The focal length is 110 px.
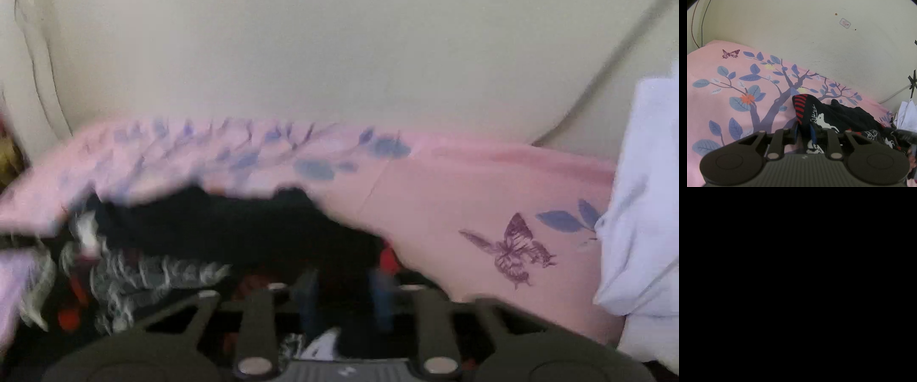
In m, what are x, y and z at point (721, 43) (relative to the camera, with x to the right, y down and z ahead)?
(-0.272, -0.181, 0.237)

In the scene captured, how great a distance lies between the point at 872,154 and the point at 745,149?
8.6 cm

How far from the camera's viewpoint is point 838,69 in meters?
0.342

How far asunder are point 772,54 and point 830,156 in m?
0.333

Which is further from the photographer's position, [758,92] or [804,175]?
[758,92]

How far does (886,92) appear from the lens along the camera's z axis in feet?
1.255

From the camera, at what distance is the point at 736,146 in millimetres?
62

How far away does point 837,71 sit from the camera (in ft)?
1.135

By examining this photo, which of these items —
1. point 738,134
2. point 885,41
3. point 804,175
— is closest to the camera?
point 804,175

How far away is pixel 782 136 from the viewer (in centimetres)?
8.3

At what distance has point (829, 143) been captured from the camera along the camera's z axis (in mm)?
71

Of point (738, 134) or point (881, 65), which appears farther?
point (881, 65)

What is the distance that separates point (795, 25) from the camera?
0.834 ft

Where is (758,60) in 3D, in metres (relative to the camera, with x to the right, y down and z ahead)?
(-0.125, -0.104, 0.259)

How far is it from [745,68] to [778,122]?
0.154 meters

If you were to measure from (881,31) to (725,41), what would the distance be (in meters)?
0.537

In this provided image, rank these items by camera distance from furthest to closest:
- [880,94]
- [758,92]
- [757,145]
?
[880,94]
[758,92]
[757,145]

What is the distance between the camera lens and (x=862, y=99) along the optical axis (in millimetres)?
398

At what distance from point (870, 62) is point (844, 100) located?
0.567 feet

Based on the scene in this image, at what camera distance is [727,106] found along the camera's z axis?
131 millimetres

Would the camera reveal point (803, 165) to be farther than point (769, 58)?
No

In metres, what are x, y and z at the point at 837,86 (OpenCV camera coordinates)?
(0.120, -0.047, 0.368)

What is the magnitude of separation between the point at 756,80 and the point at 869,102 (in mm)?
441
